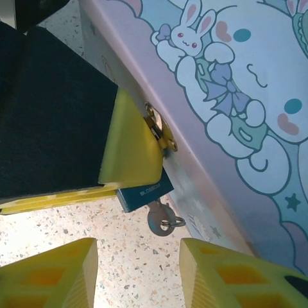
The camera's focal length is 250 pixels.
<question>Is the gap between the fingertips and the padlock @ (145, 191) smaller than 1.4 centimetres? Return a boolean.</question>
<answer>False</answer>
